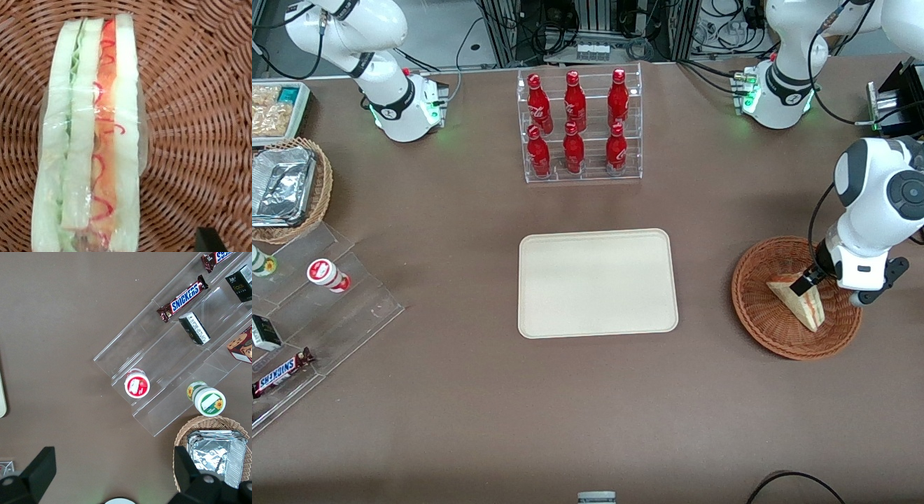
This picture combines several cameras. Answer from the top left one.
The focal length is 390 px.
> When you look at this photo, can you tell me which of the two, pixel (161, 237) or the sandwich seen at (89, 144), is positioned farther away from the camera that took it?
Pixel (161, 237).
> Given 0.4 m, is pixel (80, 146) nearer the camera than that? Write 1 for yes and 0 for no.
1
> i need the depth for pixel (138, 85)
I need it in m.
0.214 m, roughly.
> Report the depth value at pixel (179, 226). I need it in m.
Looks like 0.291 m.
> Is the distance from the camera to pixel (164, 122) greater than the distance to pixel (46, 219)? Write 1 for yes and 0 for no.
1
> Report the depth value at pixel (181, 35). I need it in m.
Somewhere near 0.266 m.
